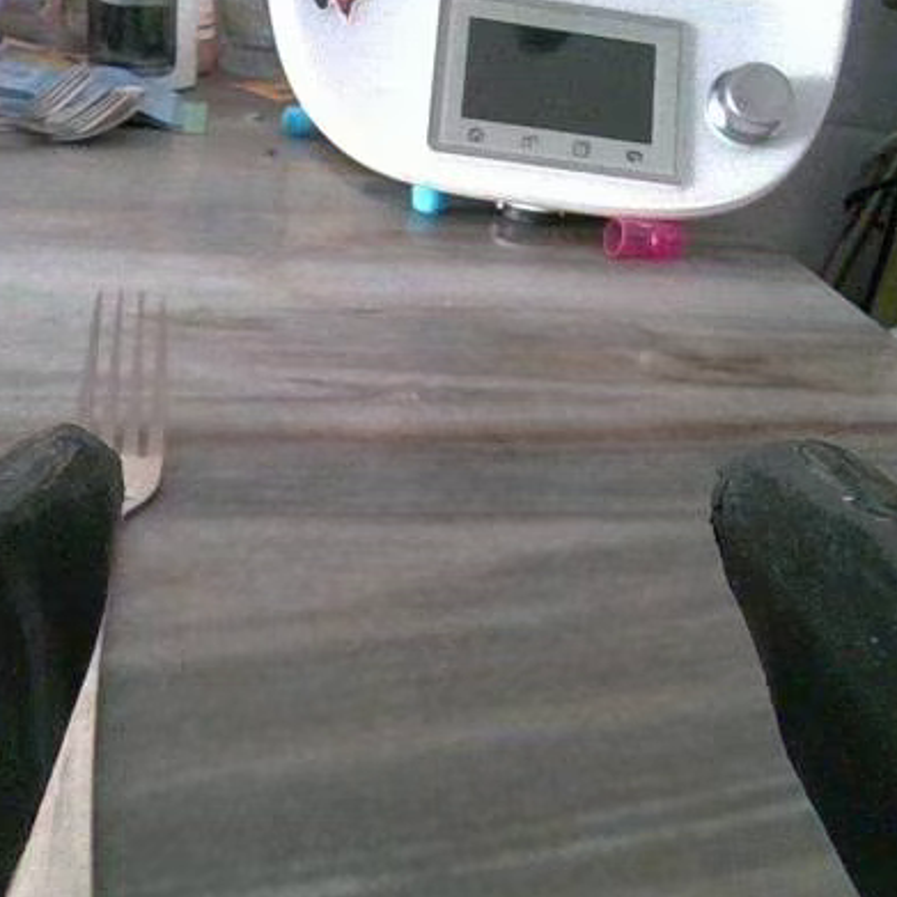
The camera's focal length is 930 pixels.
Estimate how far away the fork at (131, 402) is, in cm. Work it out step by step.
Physical span ≈ 2.3 cm
Opposite edges: (84, 399), (167, 405)
Span in the image = sqrt((167 - 84)^2 + (405 - 399)^2) = 83 px
Depth = focal length * physical span / span in the image = 930 * 2.3 / 83 = 25.8 cm
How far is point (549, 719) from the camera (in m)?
0.185
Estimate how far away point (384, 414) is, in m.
0.281
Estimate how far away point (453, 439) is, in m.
0.275
